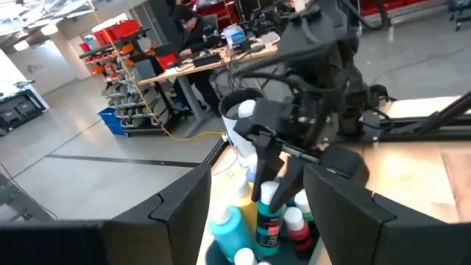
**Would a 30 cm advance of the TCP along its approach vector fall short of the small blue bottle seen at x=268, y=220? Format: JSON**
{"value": false}

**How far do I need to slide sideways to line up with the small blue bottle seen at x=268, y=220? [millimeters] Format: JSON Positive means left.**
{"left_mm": -33}

